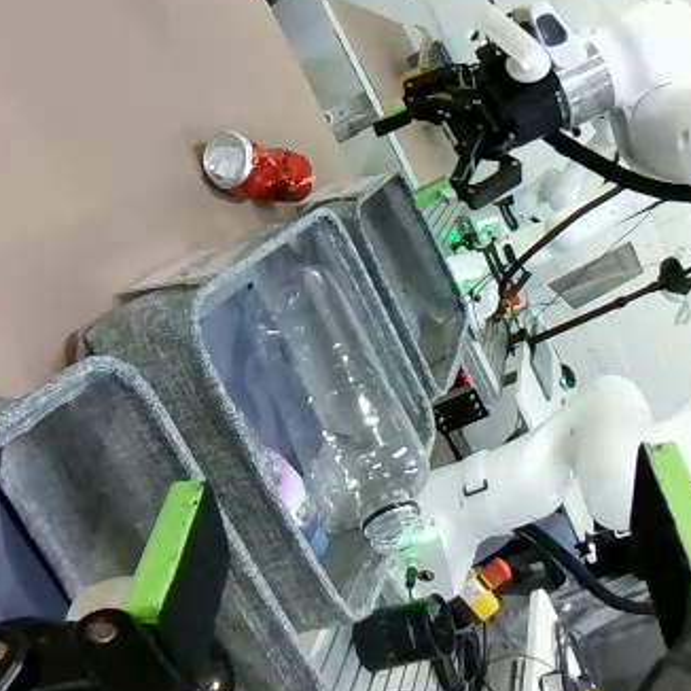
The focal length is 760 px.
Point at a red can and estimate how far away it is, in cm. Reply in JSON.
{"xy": [257, 172], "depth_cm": 67.8}
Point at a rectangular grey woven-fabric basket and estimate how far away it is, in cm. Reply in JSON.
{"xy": [83, 454], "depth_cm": 34.6}
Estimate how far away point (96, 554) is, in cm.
35.4
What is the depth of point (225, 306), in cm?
60.0
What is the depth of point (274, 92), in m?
0.929
